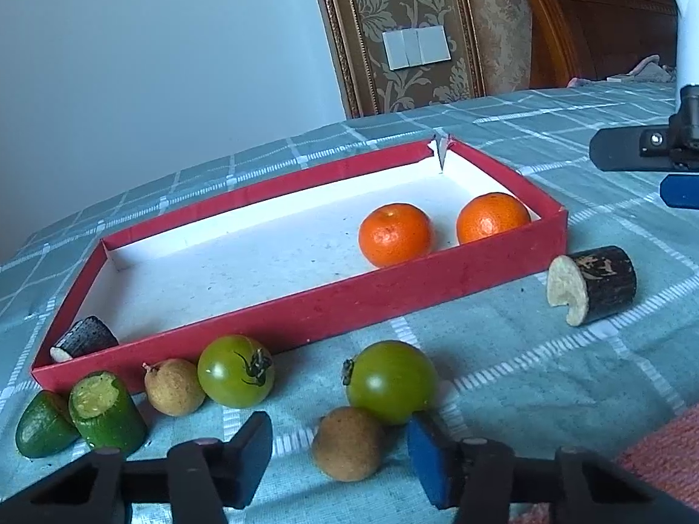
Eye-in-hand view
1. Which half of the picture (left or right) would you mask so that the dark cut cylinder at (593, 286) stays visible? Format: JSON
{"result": "left"}
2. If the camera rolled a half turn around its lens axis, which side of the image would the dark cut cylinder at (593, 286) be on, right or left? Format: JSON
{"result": "left"}
